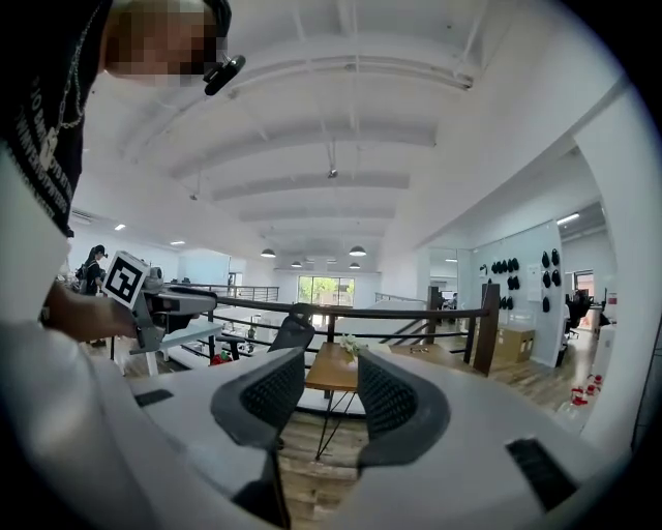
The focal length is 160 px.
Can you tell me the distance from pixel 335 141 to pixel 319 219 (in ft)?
10.589

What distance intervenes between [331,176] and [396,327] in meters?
2.748

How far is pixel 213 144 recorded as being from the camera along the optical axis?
203.8cm

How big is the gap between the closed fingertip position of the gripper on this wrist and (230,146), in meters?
3.730

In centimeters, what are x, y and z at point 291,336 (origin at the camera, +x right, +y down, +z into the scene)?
(-30.8, 50.3, 114.8)

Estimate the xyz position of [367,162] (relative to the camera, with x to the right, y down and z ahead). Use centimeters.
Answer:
(76.1, -227.4, 280.0)

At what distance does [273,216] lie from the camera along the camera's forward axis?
5.028 m

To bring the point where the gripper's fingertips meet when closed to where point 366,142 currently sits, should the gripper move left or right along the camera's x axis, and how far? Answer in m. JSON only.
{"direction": "right", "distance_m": 0.605}

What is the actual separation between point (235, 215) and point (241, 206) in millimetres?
715

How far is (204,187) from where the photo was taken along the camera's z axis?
342.4cm

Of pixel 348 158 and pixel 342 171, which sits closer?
pixel 348 158

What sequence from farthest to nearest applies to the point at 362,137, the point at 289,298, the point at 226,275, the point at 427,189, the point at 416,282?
1. the point at 289,298
2. the point at 226,275
3. the point at 416,282
4. the point at 427,189
5. the point at 362,137

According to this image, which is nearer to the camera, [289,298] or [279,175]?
[279,175]

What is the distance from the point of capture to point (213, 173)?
2.899m

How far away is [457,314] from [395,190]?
3514mm

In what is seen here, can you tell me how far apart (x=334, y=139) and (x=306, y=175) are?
143.0 cm

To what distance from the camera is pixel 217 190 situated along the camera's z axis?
3661 millimetres

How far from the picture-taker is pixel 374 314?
1292 mm

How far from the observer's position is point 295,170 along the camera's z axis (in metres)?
3.153

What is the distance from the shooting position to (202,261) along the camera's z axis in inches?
193.72

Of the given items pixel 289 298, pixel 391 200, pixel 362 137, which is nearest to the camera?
pixel 362 137

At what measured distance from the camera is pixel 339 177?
3.387m

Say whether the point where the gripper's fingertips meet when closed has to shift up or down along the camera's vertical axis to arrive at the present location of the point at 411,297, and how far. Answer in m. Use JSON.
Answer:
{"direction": "down", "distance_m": 0.619}

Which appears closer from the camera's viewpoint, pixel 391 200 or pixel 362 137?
pixel 362 137

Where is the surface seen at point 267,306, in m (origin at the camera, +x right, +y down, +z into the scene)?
(-0.603, 0.330, 1.413)

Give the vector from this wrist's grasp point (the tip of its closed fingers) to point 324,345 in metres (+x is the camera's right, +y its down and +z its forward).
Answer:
(-0.045, 0.528, 1.073)

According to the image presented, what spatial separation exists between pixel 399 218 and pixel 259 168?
3.890 m
